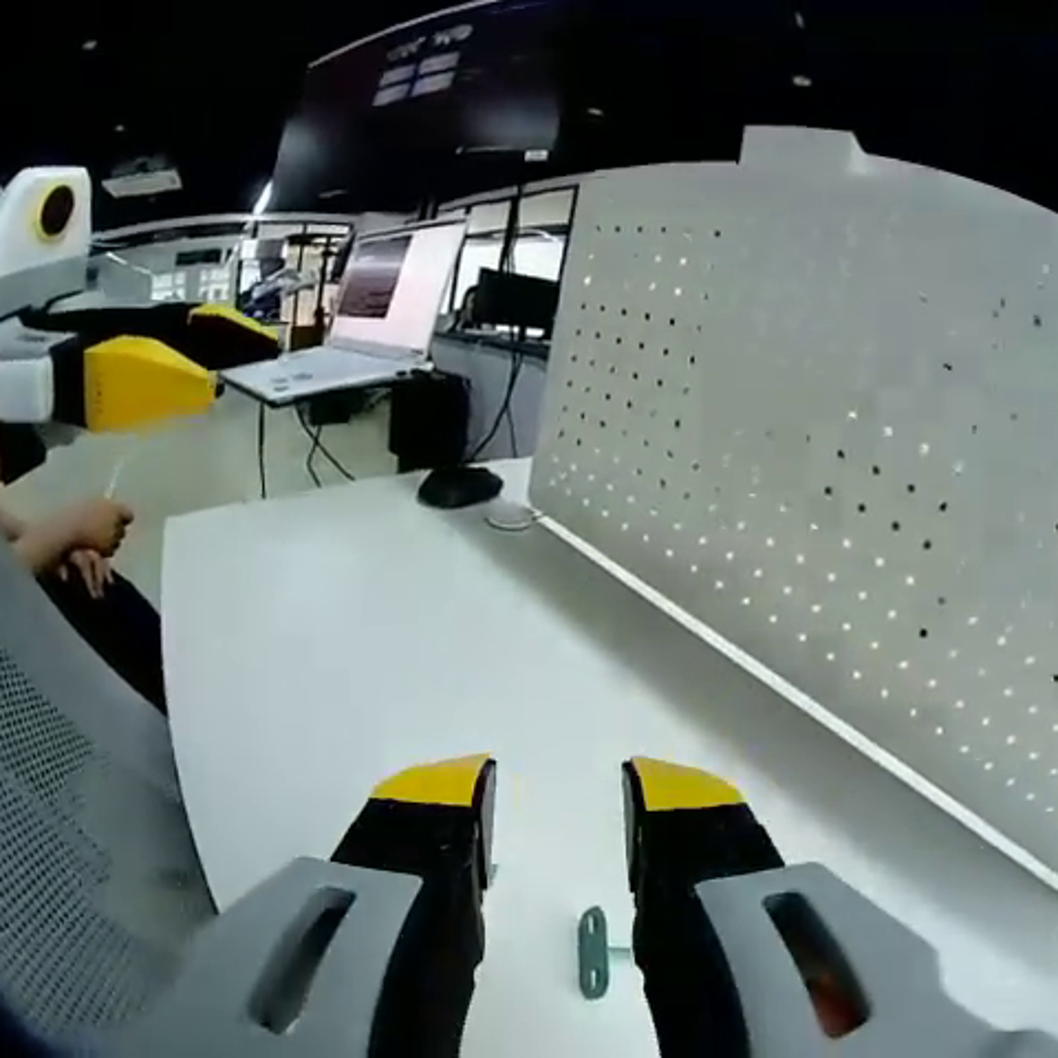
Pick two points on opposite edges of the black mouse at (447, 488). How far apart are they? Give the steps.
Physical size ≈ 9.4 cm
Edge pixels: (419, 488), (501, 488)
Apparent size = 501 − 419 = 82 px
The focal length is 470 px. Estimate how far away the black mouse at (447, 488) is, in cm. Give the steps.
Distance = focal length × physical size / apparent size = 470 × 9.4 / 82 = 53.9 cm
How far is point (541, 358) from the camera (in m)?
2.161
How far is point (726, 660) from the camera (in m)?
0.337
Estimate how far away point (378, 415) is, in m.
3.550
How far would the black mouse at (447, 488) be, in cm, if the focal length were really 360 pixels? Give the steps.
Distance = focal length × physical size / apparent size = 360 × 9.4 / 82 = 41.3 cm
